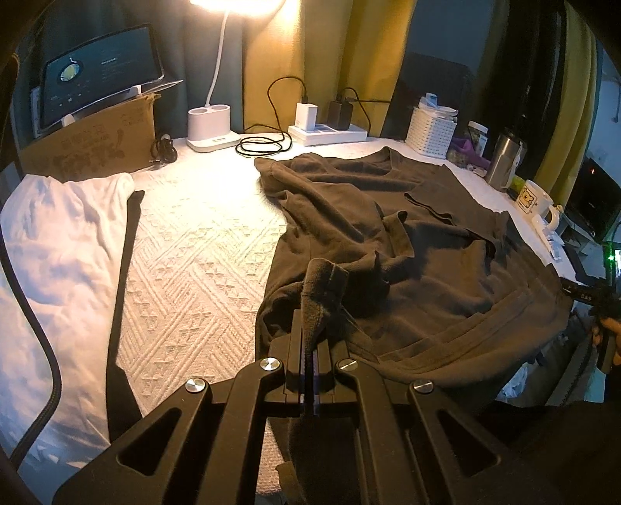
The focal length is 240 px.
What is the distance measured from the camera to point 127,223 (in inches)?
8.59

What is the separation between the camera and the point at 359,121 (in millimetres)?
522

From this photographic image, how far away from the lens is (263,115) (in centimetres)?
45.6

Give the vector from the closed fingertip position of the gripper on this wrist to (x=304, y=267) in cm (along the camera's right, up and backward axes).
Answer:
(-0.4, 2.6, -8.0)

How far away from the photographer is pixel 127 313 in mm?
162

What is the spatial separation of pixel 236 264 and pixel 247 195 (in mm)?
121

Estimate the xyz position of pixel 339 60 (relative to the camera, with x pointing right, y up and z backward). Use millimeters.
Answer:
(69, 443, -397)

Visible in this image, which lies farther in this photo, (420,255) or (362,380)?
(420,255)

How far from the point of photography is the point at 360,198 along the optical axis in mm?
267

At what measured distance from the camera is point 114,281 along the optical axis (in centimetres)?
16.4

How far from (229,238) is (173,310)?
0.10 meters

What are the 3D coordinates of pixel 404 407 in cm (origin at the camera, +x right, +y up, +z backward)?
(3.1, -4.8, -6.2)

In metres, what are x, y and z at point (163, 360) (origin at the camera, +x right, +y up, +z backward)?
(-0.111, -0.079, -0.145)

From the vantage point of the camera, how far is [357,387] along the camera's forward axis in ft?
0.22

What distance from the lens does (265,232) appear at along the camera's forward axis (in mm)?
257

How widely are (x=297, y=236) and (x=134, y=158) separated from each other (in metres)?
0.33

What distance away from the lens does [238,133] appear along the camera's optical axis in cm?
47.4

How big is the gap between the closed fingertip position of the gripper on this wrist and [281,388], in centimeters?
5.9

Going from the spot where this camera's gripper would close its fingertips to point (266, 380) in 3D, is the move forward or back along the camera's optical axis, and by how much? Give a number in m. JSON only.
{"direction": "back", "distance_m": 0.058}

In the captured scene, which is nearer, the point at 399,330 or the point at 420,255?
the point at 399,330

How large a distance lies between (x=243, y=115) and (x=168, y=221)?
0.34 meters

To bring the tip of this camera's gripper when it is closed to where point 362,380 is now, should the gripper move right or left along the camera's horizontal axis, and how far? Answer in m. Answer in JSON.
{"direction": "right", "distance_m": 0.018}

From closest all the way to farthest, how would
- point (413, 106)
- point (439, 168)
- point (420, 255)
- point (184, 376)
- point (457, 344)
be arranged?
point (184, 376), point (457, 344), point (420, 255), point (439, 168), point (413, 106)

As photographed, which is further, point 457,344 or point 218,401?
point 457,344

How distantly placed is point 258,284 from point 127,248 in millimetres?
155

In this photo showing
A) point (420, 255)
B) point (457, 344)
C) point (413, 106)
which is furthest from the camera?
point (413, 106)

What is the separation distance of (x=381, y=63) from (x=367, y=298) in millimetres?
519
